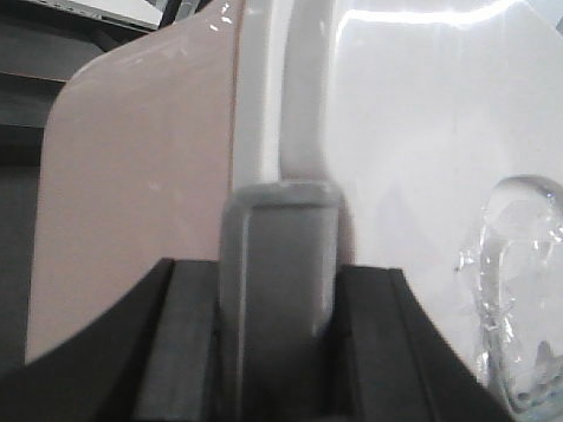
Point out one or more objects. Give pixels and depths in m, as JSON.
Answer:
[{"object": "white bin", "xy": [413, 101], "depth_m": 0.154}]

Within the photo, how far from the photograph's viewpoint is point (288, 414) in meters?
0.104

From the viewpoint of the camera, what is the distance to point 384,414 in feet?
0.243

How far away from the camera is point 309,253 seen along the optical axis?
0.341 ft

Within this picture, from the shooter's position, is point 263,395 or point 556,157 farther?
point 556,157

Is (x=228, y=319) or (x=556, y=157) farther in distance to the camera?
(x=556, y=157)

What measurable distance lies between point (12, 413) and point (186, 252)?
90mm

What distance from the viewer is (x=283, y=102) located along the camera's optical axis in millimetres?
127

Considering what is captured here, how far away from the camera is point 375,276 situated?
107 millimetres

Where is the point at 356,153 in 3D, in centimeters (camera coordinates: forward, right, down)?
(13.6, 1.7, -1.4)

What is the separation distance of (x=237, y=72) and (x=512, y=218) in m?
0.116

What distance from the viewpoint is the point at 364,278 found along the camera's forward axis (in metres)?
0.106

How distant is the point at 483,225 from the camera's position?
18.4 centimetres

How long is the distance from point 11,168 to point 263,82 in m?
0.953

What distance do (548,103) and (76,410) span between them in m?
0.205

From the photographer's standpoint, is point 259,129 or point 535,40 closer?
point 259,129

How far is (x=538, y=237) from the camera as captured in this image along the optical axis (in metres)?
0.211

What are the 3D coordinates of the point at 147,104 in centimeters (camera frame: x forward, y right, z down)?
(16.9, -3.9, -3.1)
